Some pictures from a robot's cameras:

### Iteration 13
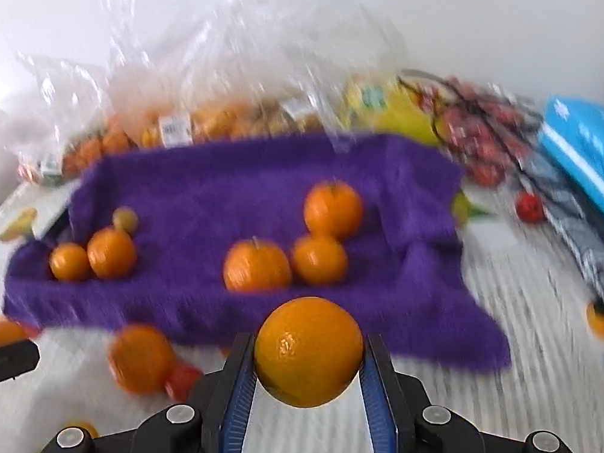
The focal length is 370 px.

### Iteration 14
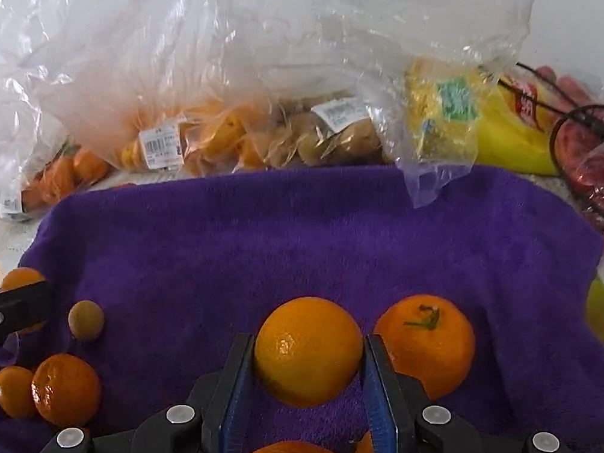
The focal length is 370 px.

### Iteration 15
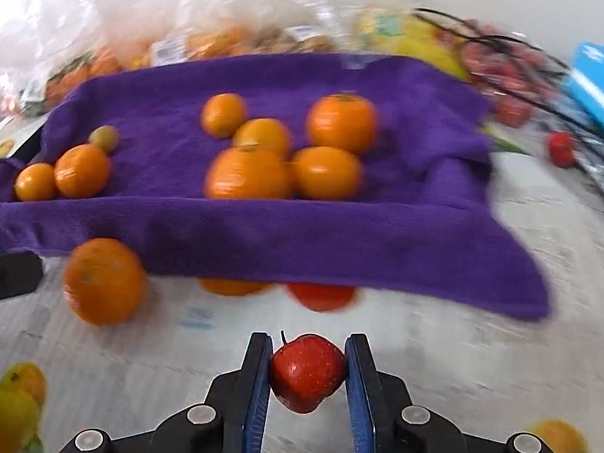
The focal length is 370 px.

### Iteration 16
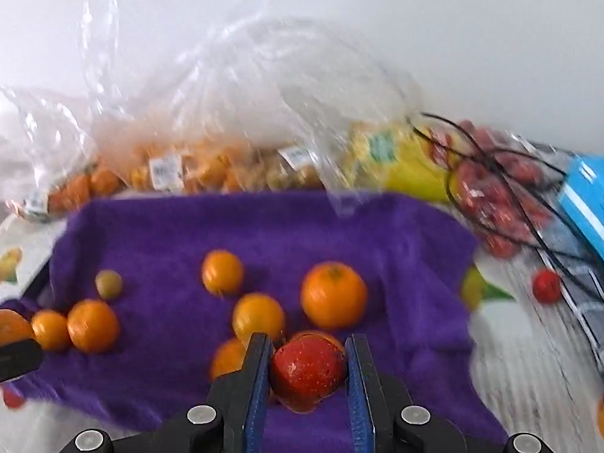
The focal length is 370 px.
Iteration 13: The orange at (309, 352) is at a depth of 10.2 centimeters.
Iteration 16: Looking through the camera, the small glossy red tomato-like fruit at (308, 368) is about 10.5 centimeters away.
